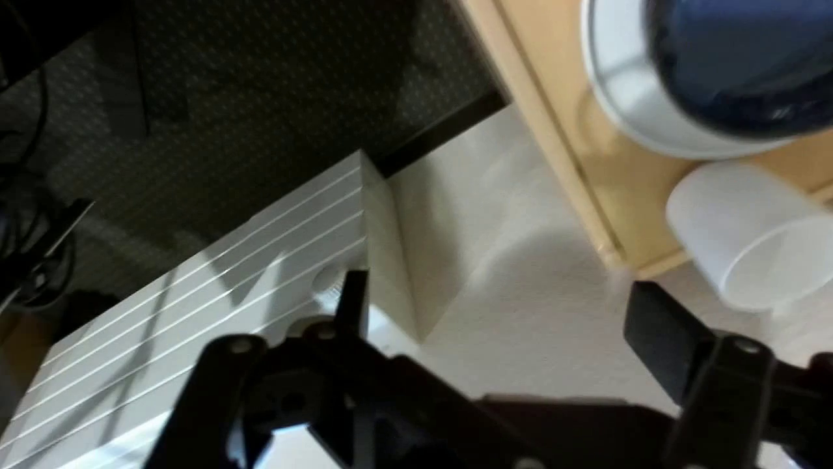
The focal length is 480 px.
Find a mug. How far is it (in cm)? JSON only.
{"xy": [728, 215], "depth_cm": 35.0}
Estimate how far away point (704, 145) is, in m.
0.376
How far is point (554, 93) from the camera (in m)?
0.349
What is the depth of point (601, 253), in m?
0.484
